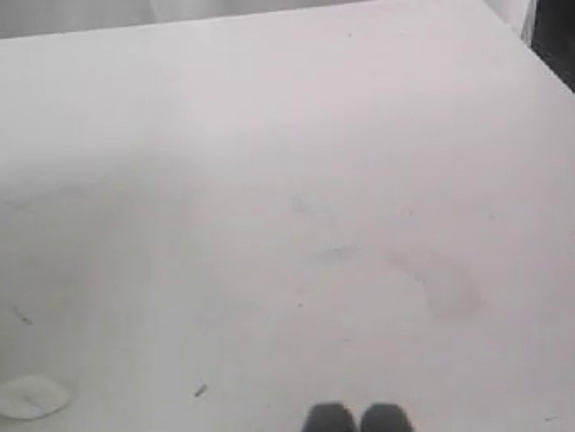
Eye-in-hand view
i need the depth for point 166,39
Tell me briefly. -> Maybe 0.701 m.
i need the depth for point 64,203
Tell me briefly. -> Maybe 0.495 m.
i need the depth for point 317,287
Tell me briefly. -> Maybe 0.408 m.
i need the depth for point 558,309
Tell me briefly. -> Maybe 0.378 m.
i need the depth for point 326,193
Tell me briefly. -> Maybe 0.481 m.
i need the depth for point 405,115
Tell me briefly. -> Maybe 0.553 m.
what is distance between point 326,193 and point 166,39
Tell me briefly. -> ~0.283 m
